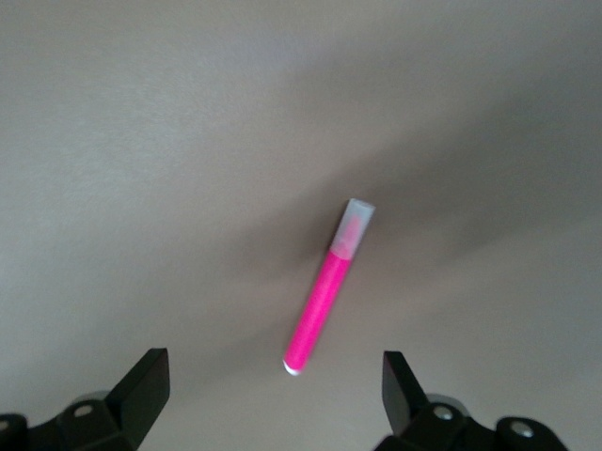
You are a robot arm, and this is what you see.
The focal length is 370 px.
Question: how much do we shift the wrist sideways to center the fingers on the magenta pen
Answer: 1.0 inches to the right

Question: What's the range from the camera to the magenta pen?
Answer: approximately 9.3 inches

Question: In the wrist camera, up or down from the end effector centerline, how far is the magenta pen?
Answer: 0.4 inches up

